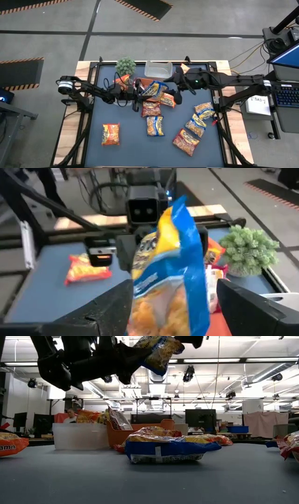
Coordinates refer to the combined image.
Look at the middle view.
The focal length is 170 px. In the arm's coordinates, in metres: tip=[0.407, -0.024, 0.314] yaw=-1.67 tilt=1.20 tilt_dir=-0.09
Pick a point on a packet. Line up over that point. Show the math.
Packet: at (169, 291)
Going straight down, the gripper lands at: (179, 287)
Error right in the picture ≈ -0.006 m
Error up in the picture ≈ -0.001 m
Picture right, in the arm's axes = (cos(yaw), sin(yaw)) = (cos(-1.67), sin(-1.67)) = (-0.099, -0.995)
Picture up, in the arm's axes = (-sin(yaw), cos(yaw)) = (0.995, -0.099)
Move = error right × picture right + error up × picture up = -0.006 × (-0.099, -0.995) + (-0.001) × (0.995, -0.099) = (0.000, 0.006) m
Goal = tip + move = (0.407, -0.024) + (0.000, 0.006) = (0.407, -0.018) m
Distance to move = √(0.000² + 0.006²) = 0.006 m
Lined up before moving (within 0.02 m)? 0.006 < 0.02, so yes
